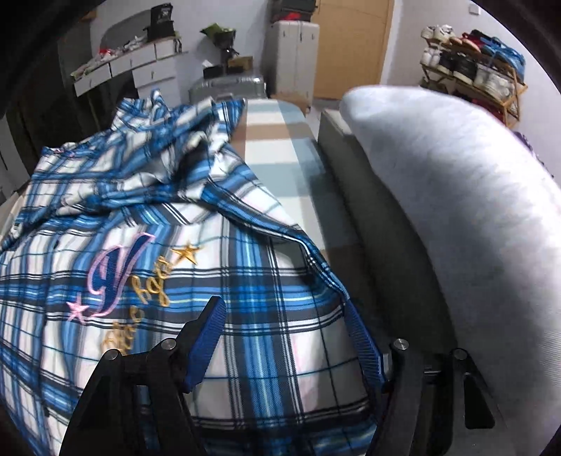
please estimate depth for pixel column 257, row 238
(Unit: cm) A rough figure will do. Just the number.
17
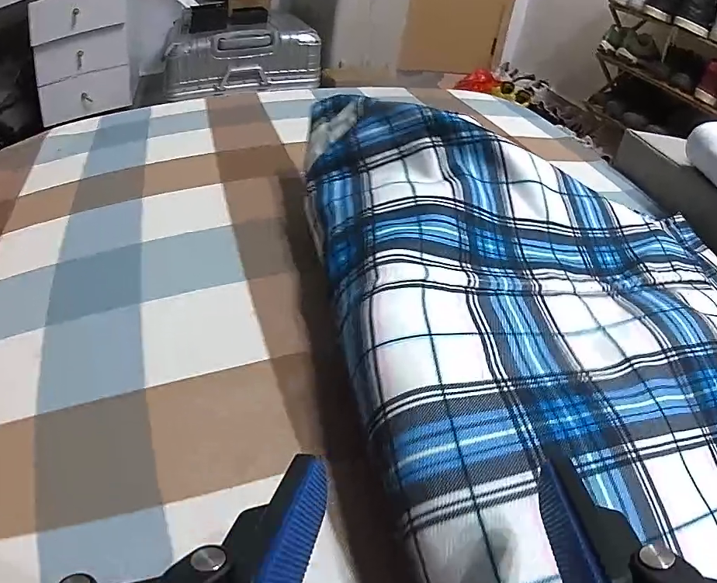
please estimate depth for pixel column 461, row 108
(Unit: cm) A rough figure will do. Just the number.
52
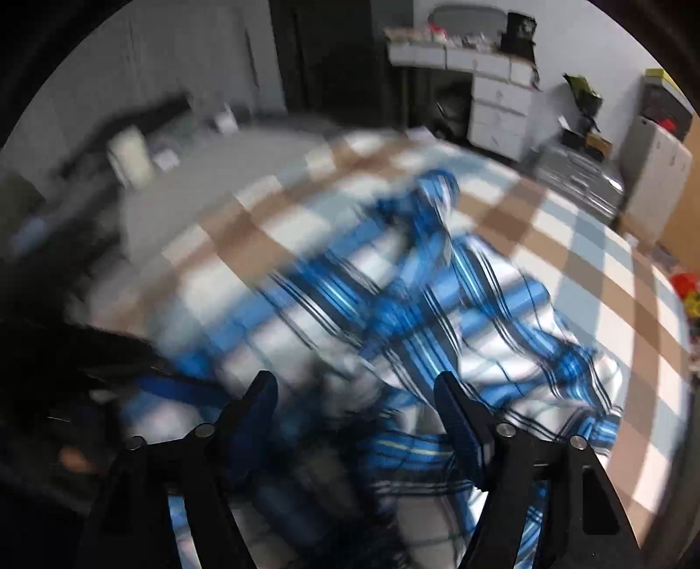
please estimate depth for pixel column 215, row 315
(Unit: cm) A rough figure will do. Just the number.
22
